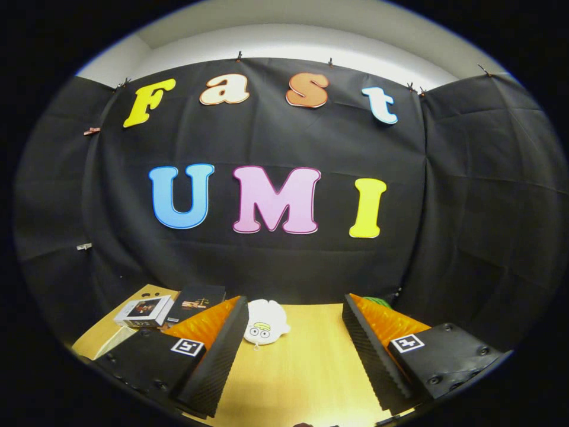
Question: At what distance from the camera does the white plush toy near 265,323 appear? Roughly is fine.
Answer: about 19in

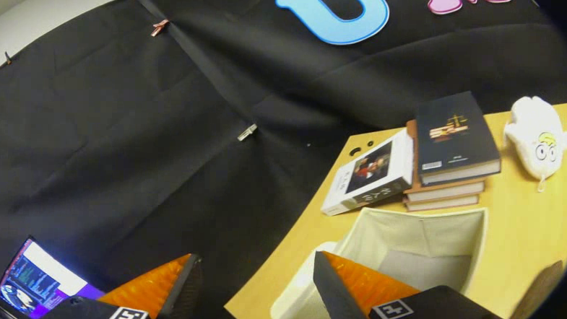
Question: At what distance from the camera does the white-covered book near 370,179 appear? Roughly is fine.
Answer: about 20in

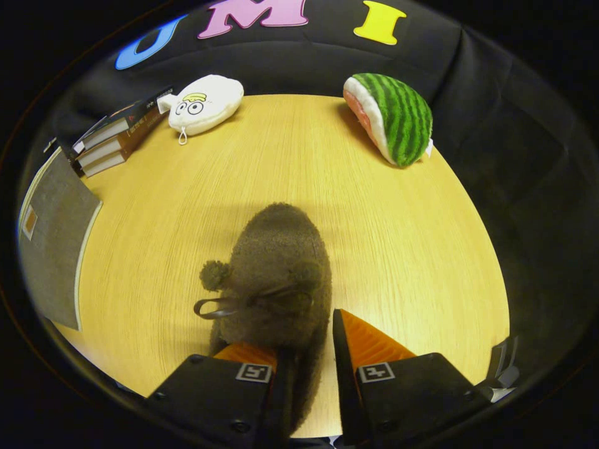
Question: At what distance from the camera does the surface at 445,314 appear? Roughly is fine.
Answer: about 6in

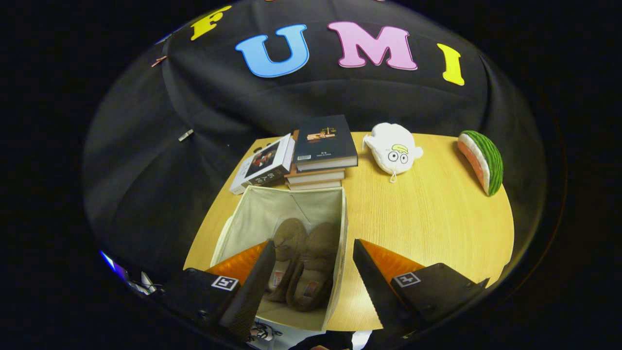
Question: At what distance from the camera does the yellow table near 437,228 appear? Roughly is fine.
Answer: about 12in

